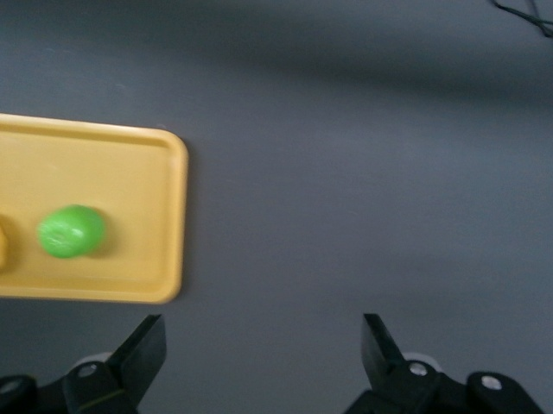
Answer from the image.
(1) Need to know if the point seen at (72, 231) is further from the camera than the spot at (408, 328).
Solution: No
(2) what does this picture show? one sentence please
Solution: a yellow tray with a rounded green object on it sits on a dark grey surface, with two black gripper fingers at the bottom of the view.
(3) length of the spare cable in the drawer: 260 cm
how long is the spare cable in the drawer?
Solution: 260 cm
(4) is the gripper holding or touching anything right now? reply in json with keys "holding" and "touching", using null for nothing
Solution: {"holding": null, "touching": null}
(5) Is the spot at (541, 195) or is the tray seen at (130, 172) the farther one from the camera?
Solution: The spot at (541, 195)
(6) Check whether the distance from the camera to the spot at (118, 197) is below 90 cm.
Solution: Yes
